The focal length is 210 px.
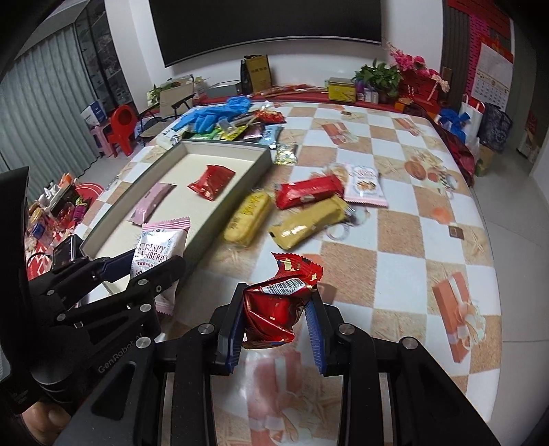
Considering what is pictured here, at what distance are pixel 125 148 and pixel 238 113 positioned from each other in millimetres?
2038

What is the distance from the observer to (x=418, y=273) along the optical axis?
0.621 feet

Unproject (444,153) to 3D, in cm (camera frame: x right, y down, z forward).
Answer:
(33.5, -16.3, 30.4)

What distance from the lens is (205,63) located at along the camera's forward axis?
1345 mm

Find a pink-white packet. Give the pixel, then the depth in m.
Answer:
(363,185), 0.252 m

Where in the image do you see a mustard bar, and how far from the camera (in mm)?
(308,221), 228 mm

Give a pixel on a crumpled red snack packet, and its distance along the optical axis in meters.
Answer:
(278, 305), 0.096 meters

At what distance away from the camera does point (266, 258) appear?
225 millimetres

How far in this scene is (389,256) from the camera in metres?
0.207

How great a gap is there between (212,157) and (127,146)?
6.903 feet

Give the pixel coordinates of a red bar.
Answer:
(308, 190)

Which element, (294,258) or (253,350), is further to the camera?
(253,350)

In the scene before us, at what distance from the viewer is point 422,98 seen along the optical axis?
0.932 m

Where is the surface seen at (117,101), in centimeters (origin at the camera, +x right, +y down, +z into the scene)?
(-195.8, -163.9, 165.4)

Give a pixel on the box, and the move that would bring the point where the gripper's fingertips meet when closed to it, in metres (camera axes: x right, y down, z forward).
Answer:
(226, 202), offset (-0.060, -0.074, 0.112)

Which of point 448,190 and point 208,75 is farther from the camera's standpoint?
point 208,75

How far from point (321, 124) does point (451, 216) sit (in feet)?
1.021

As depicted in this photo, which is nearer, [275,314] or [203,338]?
[203,338]

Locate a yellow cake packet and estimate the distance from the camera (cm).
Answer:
(247, 218), 23.5 cm

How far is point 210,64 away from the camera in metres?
1.349

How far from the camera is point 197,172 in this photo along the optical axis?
33.5 cm

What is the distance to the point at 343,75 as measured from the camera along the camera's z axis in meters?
1.158

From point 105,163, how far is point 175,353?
2.839 meters
